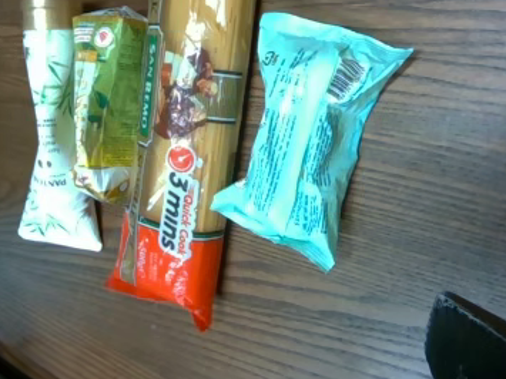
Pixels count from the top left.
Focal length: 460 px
<question>Would nudging the teal packet at (x=327, y=66) a little to the right in the camera's view make the gap between the teal packet at (x=327, y=66) and the gripper smaller or larger?</question>
<answer>larger</answer>
<question>A person facing the same way as the camera: which side of the teal packet at (x=327, y=66) is the green packet at (x=109, y=29) on for them, left or right?</question>
<answer>left</answer>
